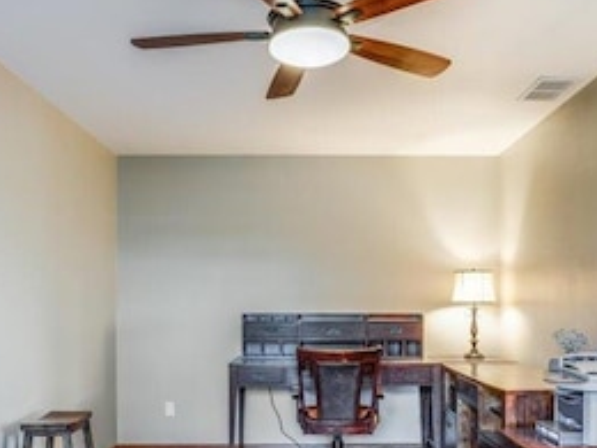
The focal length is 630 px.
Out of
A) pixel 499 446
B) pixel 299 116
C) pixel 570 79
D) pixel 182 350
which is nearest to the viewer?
pixel 499 446

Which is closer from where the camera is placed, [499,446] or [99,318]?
[499,446]

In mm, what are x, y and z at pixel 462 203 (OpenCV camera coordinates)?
(1381, -144, 5314)

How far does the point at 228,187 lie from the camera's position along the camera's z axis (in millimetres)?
5387

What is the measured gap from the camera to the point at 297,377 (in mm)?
4264

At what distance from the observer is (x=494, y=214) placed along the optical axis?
530cm

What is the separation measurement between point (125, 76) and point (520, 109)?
240 cm

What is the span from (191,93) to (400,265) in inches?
91.3

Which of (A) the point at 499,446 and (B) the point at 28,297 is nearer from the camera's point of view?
(A) the point at 499,446

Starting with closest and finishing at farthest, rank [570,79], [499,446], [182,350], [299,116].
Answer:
[499,446] < [570,79] < [299,116] < [182,350]

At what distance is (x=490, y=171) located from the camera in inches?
210

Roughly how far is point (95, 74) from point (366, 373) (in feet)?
7.94

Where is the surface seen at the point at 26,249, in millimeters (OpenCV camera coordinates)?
(-1550, 167, 3672)

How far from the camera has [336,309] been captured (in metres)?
5.22

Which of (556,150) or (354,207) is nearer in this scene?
(556,150)

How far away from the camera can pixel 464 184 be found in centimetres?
533

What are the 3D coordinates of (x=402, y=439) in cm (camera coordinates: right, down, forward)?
(88, 181, 501)

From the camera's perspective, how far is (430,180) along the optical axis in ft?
17.5

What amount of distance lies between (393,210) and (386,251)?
1.15 feet

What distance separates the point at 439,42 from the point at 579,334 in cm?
171

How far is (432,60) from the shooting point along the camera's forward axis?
2703 millimetres

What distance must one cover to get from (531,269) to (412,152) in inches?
55.4

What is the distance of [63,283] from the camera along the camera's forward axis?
4215 millimetres
